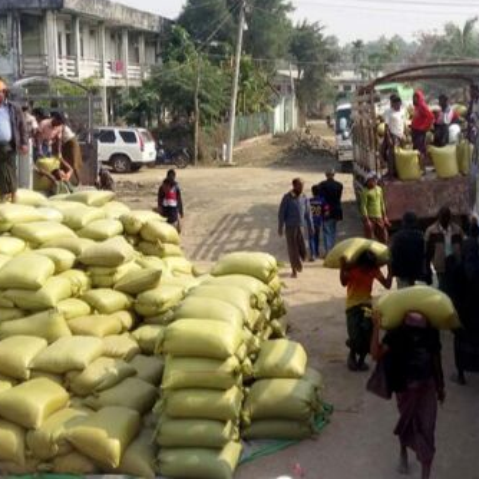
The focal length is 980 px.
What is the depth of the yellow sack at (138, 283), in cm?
713.7
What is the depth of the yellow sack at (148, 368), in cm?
642.6
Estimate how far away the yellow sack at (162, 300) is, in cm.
711.1
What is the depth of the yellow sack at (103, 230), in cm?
775.4
